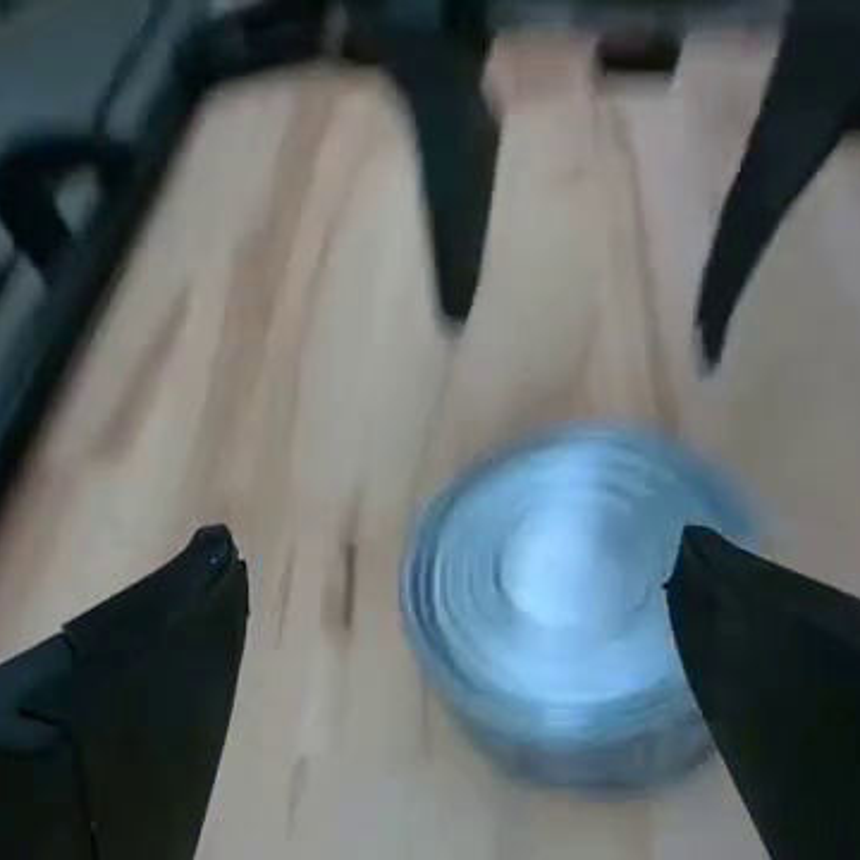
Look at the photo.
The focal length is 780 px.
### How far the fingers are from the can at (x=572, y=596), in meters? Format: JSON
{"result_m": 0.077}

